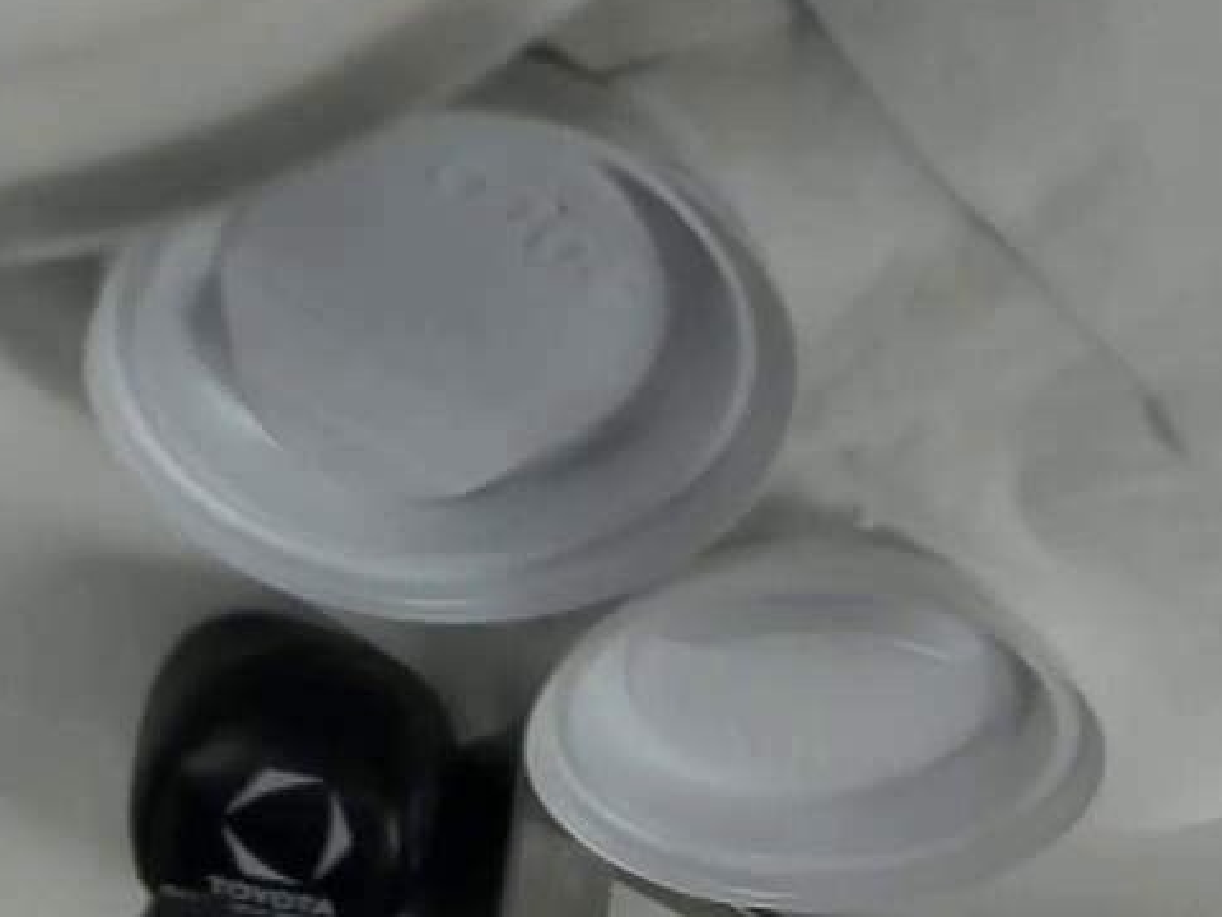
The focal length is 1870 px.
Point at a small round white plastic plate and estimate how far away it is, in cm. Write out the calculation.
Location: (821, 750)
Edges: (550, 810), (1055, 659)
Span in pixels = √((1055 − 550)² + (810 − 659)²) = 527 px
Actual span ≈ 8.8 cm
Distance = focal length × actual span / span in pixels = 1870 × 8.8 / 527 = 31.2 cm
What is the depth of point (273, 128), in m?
0.142
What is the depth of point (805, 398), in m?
0.265
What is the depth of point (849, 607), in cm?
29.3
